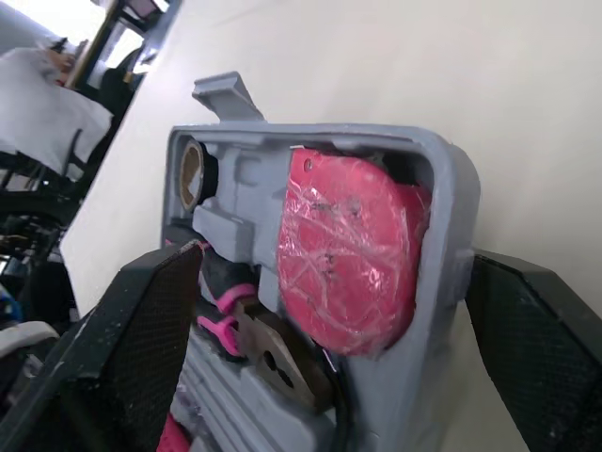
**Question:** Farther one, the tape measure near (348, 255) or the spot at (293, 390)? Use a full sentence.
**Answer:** Between the spot at (293, 390) and the tape measure near (348, 255), the one that lies farther from the camera is the spot at (293, 390).

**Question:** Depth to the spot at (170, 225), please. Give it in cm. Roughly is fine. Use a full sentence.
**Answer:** From where the picture was taken, the spot at (170, 225) is about 21 centimeters away.

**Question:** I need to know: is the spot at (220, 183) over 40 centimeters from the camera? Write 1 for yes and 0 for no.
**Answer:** 0

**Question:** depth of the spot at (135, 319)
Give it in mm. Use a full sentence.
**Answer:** From the lens, the spot at (135, 319) is about 62 millimeters away.

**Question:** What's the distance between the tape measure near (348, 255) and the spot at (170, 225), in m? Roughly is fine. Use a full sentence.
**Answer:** The distance of the tape measure near (348, 255) from the spot at (170, 225) is about 0.15 meters.

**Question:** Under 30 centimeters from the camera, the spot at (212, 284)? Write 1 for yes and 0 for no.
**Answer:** 1

